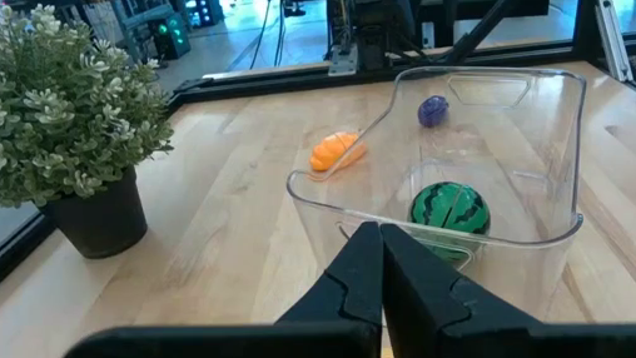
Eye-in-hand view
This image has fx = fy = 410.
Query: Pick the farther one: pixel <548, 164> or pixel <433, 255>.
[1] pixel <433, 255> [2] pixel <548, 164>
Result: 2
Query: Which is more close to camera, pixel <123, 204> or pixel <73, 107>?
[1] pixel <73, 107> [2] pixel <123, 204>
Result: 1
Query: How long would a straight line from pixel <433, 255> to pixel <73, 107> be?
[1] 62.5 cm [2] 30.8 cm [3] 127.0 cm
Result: 2
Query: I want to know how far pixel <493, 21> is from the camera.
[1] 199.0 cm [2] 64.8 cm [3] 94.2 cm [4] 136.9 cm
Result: 2
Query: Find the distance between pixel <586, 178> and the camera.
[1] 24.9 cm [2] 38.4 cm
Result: 2
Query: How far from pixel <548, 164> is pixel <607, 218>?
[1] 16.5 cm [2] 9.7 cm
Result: 2
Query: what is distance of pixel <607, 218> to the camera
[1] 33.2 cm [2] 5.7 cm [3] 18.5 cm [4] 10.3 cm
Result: 1
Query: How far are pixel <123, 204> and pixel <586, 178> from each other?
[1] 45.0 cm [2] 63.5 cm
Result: 1
